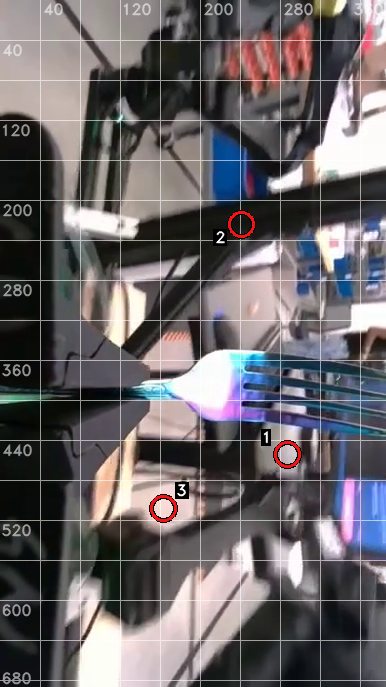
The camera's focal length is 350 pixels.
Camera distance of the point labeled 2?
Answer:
331 mm
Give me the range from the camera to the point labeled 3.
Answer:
2201 mm
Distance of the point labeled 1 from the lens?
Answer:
944 mm
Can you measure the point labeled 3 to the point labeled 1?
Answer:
1525 mm
